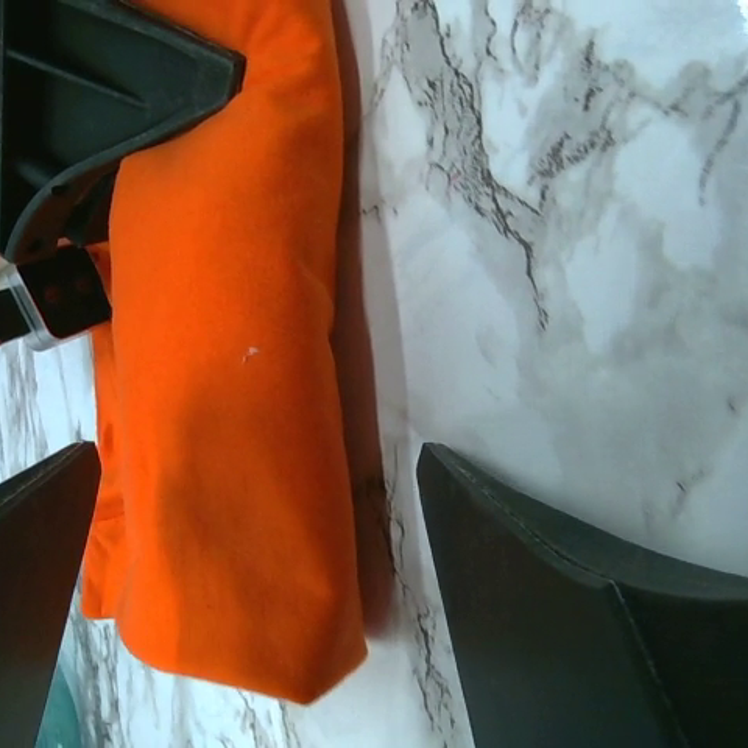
gripper tip distance to the orange fabric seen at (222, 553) (cm):
3.0
